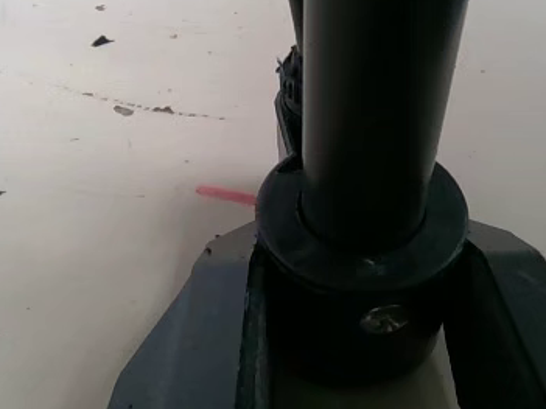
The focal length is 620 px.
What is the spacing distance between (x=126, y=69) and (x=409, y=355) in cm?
9.1

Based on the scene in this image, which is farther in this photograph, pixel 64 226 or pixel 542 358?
pixel 64 226

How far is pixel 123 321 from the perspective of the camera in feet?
0.328

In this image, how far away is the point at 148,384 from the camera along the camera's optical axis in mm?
64

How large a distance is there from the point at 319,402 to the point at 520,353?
3.5 cm

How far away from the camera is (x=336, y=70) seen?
6.3 cm

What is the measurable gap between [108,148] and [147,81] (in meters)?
0.022

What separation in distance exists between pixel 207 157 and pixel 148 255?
0.083 feet

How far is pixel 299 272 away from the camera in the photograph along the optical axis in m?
0.075

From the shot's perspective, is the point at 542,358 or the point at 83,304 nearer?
the point at 542,358

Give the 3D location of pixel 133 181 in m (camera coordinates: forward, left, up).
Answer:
(0.119, 0.027, 0.005)

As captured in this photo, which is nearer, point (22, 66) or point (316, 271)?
point (316, 271)

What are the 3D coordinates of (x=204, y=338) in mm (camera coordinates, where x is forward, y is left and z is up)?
(66, 7, -14)

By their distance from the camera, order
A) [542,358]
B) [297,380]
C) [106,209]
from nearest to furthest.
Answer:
[542,358], [297,380], [106,209]

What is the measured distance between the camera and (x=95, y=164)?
12.1cm

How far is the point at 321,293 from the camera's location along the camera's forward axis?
7.4 centimetres

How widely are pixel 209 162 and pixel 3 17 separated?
0.233ft

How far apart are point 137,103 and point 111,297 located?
0.048 meters

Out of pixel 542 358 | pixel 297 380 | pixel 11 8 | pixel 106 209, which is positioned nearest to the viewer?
pixel 542 358

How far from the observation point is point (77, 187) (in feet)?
0.386

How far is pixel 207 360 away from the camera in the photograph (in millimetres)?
64

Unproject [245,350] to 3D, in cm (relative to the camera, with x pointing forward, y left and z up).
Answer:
(6.5, 0.3, -1.5)

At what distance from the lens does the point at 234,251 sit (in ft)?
0.264
